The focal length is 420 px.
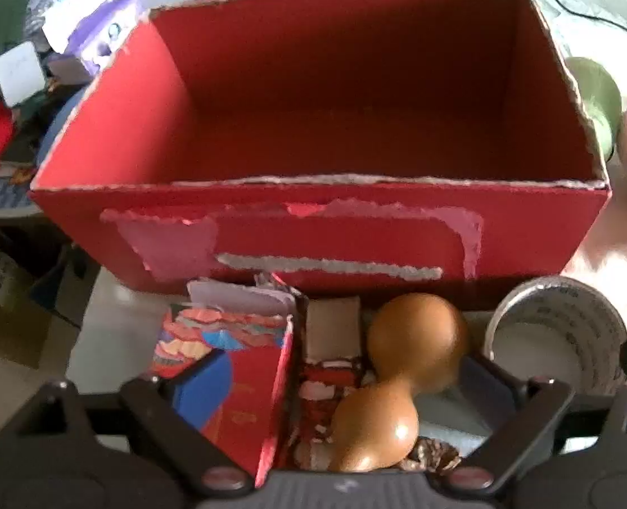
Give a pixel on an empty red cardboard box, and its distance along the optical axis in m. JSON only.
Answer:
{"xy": [324, 230], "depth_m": 0.193}

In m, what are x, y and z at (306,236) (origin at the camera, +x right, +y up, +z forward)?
(-0.003, 0.008, 0.198)

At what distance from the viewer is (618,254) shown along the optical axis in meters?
0.245

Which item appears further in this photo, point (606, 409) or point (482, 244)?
point (482, 244)

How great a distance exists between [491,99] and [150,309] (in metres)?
0.319

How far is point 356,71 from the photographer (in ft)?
1.046

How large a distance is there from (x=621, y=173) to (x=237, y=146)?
0.337 meters

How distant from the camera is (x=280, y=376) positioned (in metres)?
0.216

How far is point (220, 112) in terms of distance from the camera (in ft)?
1.267

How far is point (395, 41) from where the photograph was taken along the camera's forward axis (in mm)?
284

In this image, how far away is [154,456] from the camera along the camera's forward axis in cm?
7.2

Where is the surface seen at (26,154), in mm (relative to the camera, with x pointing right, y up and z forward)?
(-403, 135, 465)

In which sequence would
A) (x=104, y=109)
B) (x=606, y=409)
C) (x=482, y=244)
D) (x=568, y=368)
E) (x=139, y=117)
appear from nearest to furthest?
1. (x=606, y=409)
2. (x=482, y=244)
3. (x=568, y=368)
4. (x=104, y=109)
5. (x=139, y=117)

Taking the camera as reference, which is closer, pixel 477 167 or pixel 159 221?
pixel 159 221

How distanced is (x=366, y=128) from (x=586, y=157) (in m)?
0.210

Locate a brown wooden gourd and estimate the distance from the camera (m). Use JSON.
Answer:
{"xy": [392, 376], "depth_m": 0.210}

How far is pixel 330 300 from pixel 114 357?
17.3 centimetres

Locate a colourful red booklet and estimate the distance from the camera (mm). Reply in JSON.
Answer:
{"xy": [258, 392], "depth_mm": 211}

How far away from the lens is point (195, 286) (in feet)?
0.854

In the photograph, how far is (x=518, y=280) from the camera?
8.38 inches
